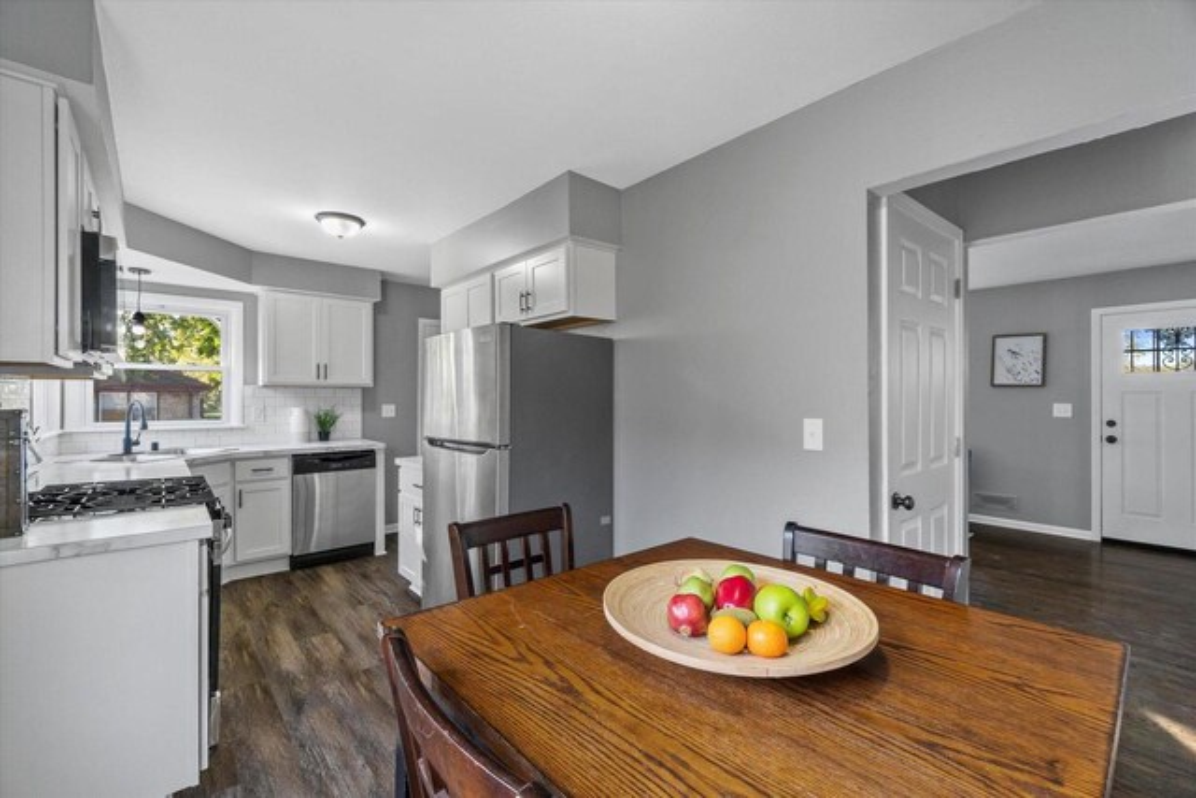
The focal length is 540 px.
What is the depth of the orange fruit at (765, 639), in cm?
89.8
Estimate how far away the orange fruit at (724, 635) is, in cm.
91.8
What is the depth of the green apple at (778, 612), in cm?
95.6
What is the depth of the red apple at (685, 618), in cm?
99.7
